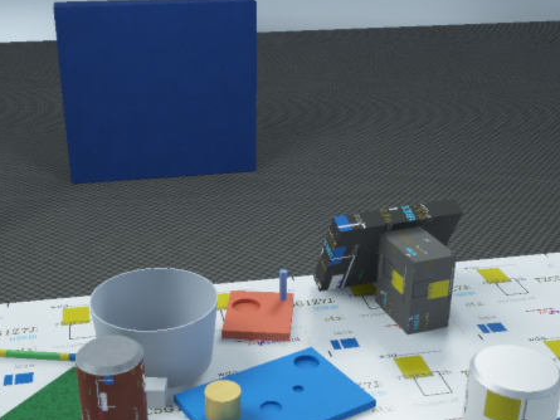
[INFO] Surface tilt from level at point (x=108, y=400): 90 degrees
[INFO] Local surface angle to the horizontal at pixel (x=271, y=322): 0 degrees
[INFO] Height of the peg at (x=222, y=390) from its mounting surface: 1.1 inches
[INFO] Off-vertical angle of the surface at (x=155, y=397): 0 degrees
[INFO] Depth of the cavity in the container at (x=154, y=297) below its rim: 2.8 inches
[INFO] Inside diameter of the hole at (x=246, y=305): 1.3 inches
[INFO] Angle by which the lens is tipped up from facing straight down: 66 degrees
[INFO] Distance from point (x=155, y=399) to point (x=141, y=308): 5.8 inches
